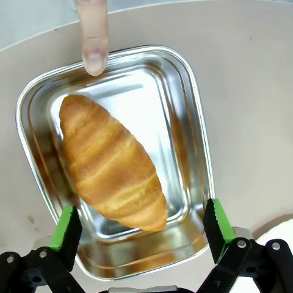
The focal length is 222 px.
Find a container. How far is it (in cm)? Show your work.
Position in the image: (193, 122)
Endpoints: (39, 189), (207, 140)
Apparent size = sqrt((207 - 39)**2 + (189 - 140)**2) = 175 px
True size ~ 13.0 cm
Distance = focal length * true size / apparent size = 222 * 13.0 / 175 = 16.5 cm
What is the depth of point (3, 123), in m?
0.190
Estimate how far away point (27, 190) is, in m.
0.209
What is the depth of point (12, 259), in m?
0.088
